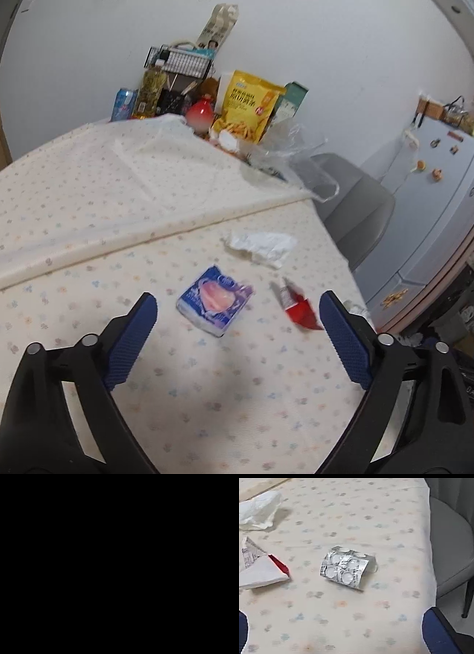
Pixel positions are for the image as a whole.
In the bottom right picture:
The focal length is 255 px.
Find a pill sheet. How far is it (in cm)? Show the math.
Position in the image: (346, 567)
Opposite edges: (342, 585), (353, 550)
Span in the image = sqrt((353 - 342)**2 + (585 - 550)**2) = 37 px
True span ~ 3.4 cm
Depth = focal length * true span / span in the image = 255 * 3.4 / 37 = 23.4 cm
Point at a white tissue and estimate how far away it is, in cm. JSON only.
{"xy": [252, 510], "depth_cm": 31.9}
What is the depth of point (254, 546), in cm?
28.1
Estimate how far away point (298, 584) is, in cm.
25.0
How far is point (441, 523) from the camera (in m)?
0.71
